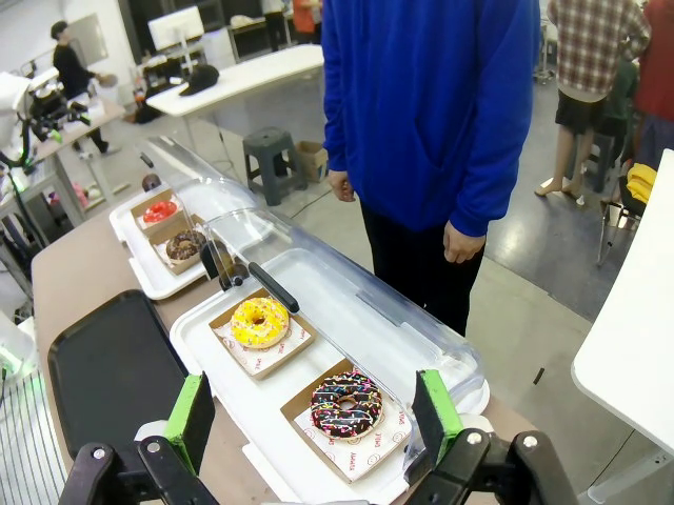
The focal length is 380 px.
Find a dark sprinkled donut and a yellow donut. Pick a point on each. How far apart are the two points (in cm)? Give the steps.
Dark sprinkled donut: pixel (340, 423), depth ≈ 45.1 cm
Yellow donut: pixel (260, 321), depth ≈ 60.8 cm
Gap in the image plane ≈ 16.7 cm
Depth gap = 60.8 - 45.1 = 15.7 cm
Total distance = √(gap in the image plane² + depth gap²) = √(16.7² + 15.7²) = 22.9 cm
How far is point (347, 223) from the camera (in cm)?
230.4
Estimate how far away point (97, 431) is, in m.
0.495
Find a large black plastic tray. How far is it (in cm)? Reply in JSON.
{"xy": [118, 374], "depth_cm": 58.0}
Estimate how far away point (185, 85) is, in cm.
201.9
